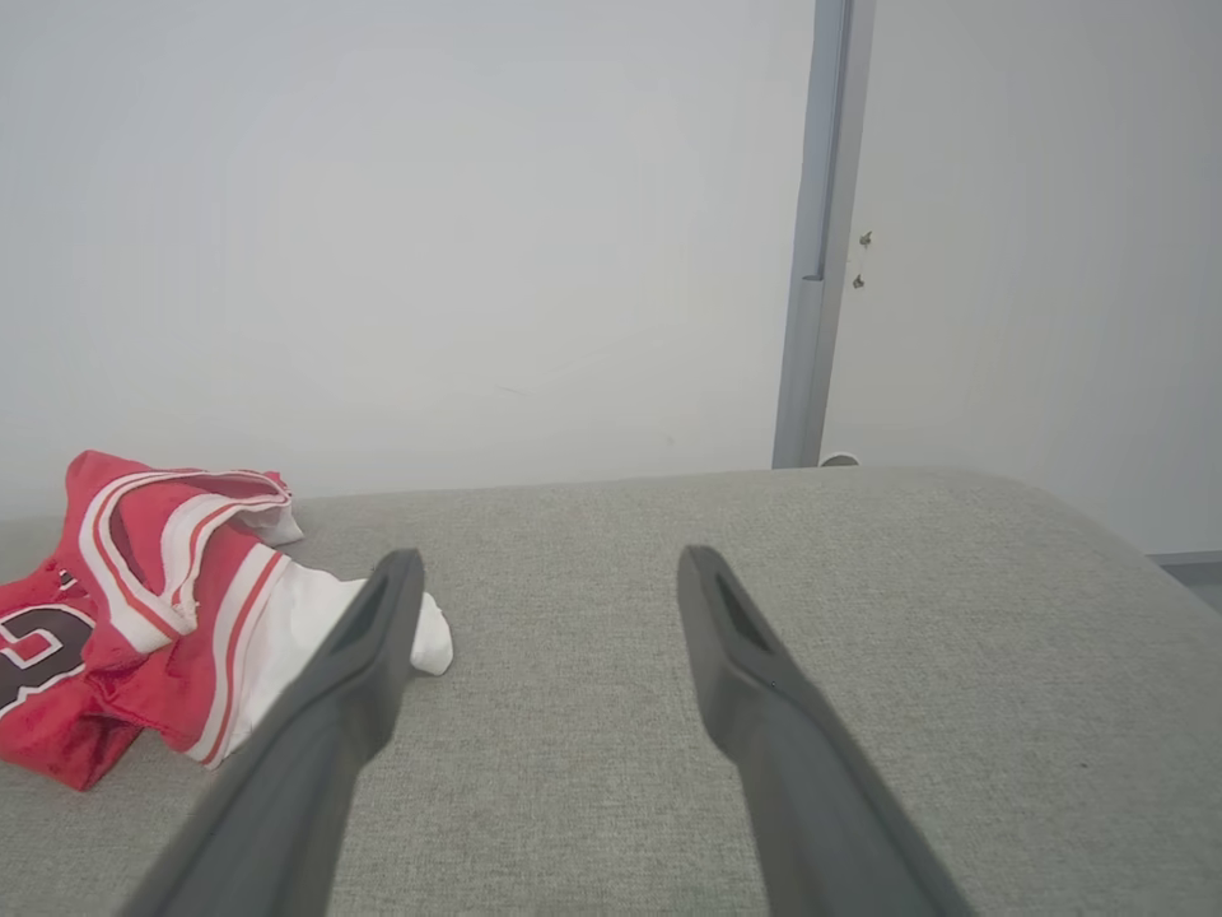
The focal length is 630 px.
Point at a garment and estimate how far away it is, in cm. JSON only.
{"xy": [103, 611], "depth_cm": 25.3}
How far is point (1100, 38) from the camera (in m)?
0.509
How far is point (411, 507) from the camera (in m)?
0.413
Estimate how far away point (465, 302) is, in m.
0.553
